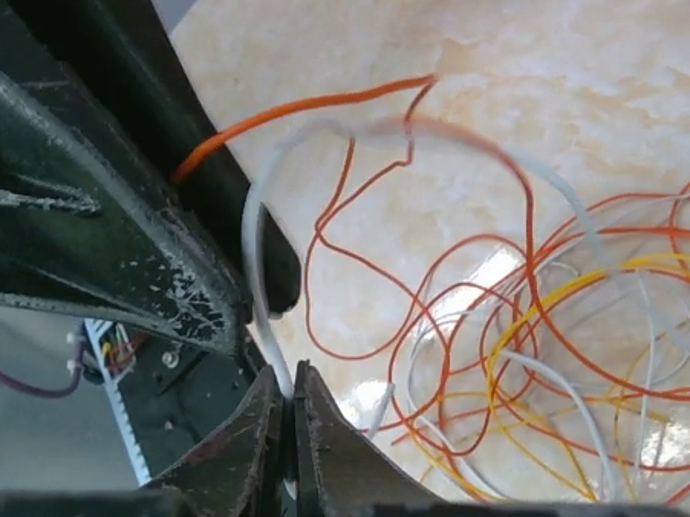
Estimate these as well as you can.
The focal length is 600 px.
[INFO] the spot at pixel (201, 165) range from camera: 12cm.
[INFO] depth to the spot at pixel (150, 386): 47cm.
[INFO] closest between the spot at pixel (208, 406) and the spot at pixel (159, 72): The spot at pixel (159, 72).
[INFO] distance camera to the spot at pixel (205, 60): 60cm.
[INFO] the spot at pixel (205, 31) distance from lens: 61cm.
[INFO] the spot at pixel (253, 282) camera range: 12cm.
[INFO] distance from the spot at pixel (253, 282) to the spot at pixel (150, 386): 40cm.
